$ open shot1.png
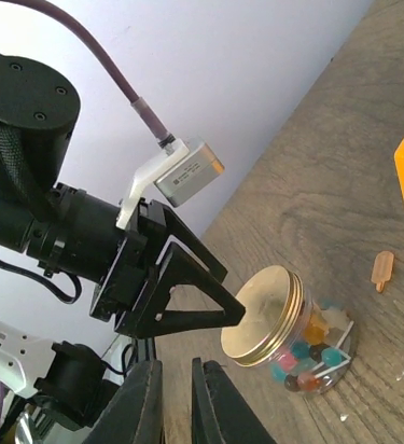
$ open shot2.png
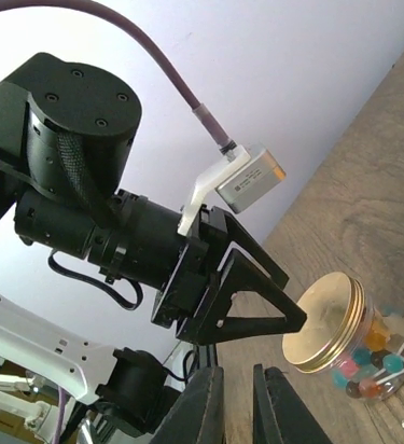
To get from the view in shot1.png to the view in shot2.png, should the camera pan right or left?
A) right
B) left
B

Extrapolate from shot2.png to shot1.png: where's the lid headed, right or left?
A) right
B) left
B

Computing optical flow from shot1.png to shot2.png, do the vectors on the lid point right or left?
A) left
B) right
B

